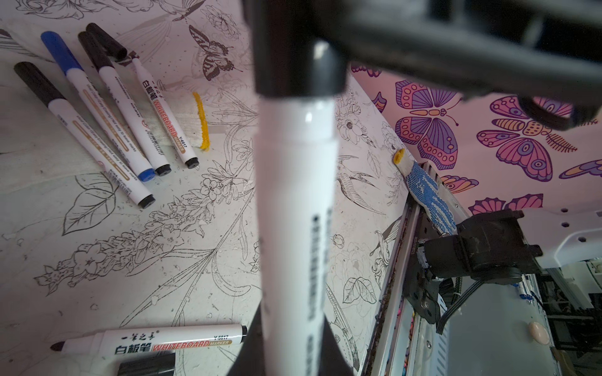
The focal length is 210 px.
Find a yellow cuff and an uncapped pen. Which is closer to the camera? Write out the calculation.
Yellow cuff: at (202, 118), depth ≈ 24.5 cm
Uncapped pen: at (147, 341), depth ≈ 15.1 cm
Comparison: 15.1 < 24.5
Answer: uncapped pen
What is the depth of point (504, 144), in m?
0.500
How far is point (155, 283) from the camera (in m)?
0.175
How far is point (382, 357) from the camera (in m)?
0.272
